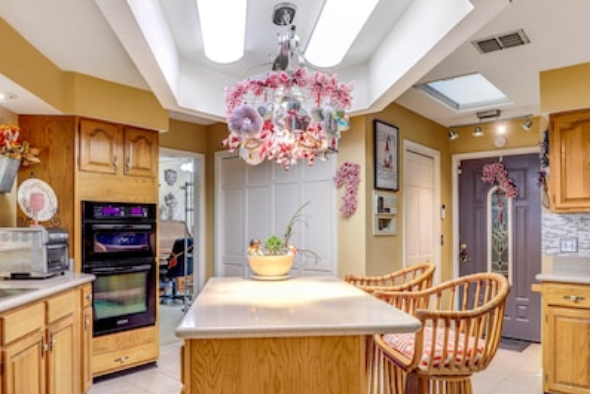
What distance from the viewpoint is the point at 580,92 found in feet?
11.2

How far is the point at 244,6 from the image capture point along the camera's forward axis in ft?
8.23

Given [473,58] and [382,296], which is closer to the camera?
[382,296]

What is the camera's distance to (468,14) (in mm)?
2177

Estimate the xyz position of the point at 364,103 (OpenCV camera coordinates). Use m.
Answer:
(0.57, -0.78, 3.81)

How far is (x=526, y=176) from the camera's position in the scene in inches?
197

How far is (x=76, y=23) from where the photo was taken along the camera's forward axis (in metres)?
2.52

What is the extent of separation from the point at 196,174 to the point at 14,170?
8.17 feet

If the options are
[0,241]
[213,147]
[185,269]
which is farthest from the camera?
[185,269]

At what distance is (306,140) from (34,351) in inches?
73.2

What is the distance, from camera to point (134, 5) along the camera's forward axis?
2.08 m

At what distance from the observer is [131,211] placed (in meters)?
3.64

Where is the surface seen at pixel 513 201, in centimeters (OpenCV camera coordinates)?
(238, 7, 503)

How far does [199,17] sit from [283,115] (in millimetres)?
1011

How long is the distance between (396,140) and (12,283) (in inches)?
143

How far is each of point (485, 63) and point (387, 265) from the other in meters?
2.00

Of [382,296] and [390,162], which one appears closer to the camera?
[382,296]

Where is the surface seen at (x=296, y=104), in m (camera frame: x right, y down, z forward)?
(0.00, -0.45, 2.23)

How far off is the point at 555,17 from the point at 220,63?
2203mm

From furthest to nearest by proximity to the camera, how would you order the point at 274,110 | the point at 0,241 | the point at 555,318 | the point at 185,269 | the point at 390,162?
the point at 185,269
the point at 390,162
the point at 555,318
the point at 0,241
the point at 274,110

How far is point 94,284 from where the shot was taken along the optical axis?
3.34m

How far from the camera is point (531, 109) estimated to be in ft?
15.5

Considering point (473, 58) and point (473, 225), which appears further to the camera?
point (473, 225)
